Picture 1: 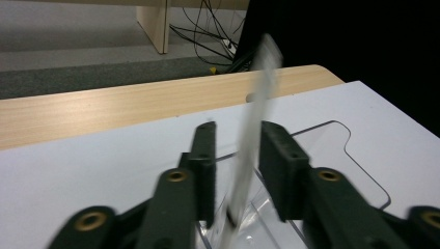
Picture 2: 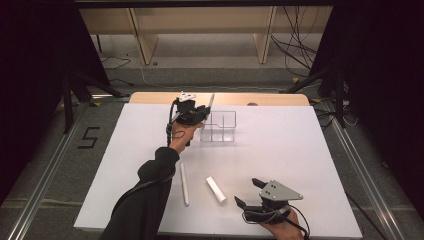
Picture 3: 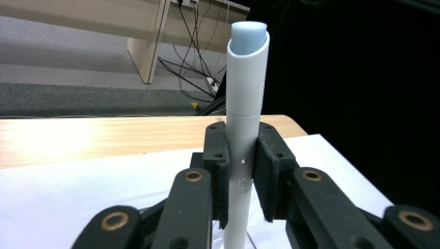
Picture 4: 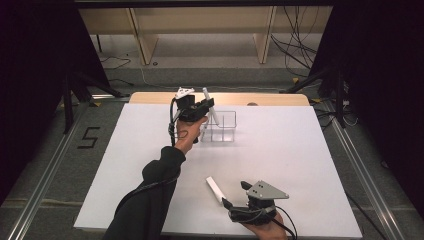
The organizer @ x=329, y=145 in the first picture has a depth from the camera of 0.302 m.
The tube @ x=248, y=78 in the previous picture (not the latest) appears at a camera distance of 0.078 m.
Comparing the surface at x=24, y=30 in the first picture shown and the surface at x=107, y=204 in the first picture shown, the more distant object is the surface at x=24, y=30 in the first picture shown.
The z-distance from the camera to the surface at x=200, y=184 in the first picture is 0.076 m.
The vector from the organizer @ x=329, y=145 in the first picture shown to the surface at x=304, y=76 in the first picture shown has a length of 0.214 m.
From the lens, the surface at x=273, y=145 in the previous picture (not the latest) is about 0.087 m away.
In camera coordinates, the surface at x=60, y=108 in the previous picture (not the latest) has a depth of 1.199 m.
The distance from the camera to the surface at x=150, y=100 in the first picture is 0.316 m.
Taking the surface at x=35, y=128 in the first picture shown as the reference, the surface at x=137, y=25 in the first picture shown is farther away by 1.605 m.
